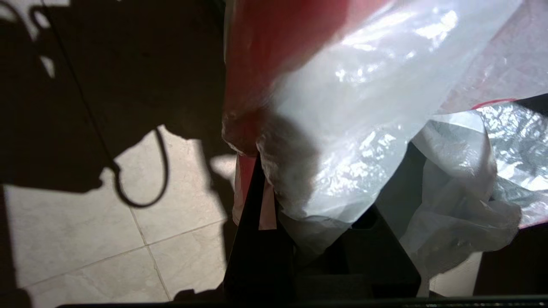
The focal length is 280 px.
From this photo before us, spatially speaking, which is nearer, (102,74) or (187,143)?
(102,74)

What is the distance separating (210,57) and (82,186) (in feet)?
0.73

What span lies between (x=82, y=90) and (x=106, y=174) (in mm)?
103

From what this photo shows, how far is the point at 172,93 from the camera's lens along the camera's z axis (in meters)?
0.34

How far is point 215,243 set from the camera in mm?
441

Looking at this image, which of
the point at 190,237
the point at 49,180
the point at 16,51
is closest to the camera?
the point at 16,51

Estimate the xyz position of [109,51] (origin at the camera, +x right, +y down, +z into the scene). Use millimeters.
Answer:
(-179, -117, 301)

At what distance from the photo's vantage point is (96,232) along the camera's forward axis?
0.37m

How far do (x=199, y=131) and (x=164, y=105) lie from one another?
5.4 cm

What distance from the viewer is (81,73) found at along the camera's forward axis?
29.9cm

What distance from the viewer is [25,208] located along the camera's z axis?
12.82 inches

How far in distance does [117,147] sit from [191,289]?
0.26 metres

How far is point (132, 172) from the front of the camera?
0.36 metres

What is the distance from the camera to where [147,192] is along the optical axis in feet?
1.22

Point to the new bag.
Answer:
[355, 119]

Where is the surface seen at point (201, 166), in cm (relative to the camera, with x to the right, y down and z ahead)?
(-10.1, 1.1, 38.8)

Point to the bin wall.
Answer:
(397, 201)

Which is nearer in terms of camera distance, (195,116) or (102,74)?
(102,74)

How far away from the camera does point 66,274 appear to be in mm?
371
